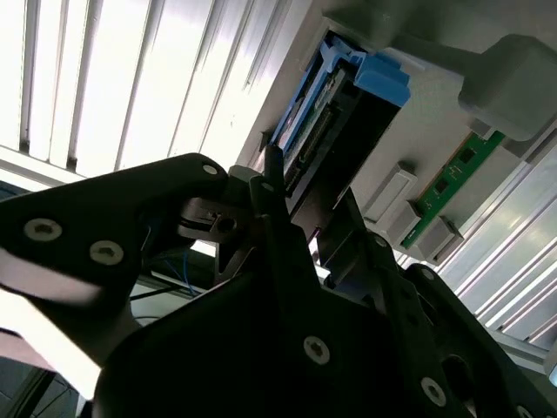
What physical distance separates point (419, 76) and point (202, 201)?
0.210m

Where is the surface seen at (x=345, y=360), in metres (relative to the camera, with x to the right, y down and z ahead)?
(0.014, 0.031, 0.070)

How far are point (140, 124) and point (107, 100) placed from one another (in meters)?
0.030

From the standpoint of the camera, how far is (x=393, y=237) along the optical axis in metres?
0.298

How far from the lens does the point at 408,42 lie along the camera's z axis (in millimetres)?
211

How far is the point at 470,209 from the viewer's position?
0.300m

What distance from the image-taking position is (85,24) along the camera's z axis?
0.796 ft

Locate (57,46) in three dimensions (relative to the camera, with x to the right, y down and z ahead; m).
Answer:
(-0.163, -0.118, 0.251)

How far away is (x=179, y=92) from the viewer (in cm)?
26.6

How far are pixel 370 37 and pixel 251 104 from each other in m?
0.097

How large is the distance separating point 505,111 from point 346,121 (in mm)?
58

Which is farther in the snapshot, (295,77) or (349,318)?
(295,77)

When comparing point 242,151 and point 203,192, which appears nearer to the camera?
point 203,192

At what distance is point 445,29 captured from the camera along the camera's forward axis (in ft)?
0.760

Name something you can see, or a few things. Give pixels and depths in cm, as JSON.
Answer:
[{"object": "disk", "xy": [315, 148], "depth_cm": 12.5}, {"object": "plate", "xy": [409, 131], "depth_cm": 26.6}, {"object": "memory stick", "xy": [452, 178], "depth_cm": 26.8}]

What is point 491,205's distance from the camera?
30.5cm

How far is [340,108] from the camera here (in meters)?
0.117

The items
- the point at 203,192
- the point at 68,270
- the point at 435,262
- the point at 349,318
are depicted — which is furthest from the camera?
the point at 435,262
